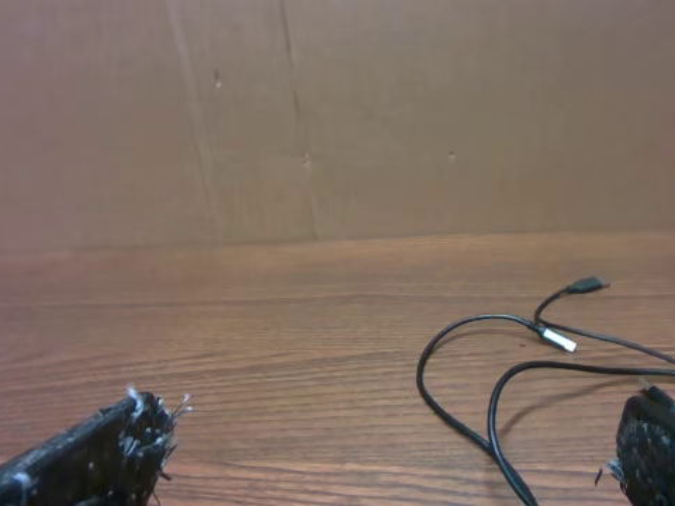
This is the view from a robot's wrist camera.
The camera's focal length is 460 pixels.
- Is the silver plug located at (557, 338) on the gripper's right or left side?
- right
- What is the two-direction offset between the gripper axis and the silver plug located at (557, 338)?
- right by 13.9 centimeters, then down by 16.6 centimeters
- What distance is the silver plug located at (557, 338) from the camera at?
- 40.3 centimeters
